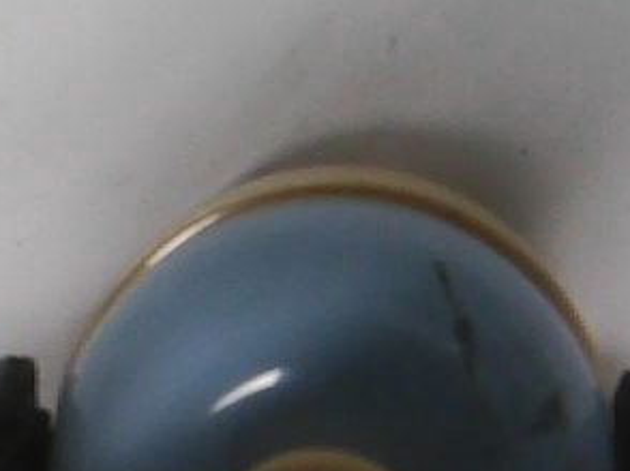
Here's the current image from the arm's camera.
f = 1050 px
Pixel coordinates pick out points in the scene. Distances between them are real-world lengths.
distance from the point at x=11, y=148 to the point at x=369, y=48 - 2 inches
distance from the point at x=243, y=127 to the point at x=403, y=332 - 2 inches
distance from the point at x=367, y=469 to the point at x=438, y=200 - 2 inches
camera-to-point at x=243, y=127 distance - 6 inches
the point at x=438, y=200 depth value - 5 inches
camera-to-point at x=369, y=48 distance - 6 inches
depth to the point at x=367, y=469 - 4 inches
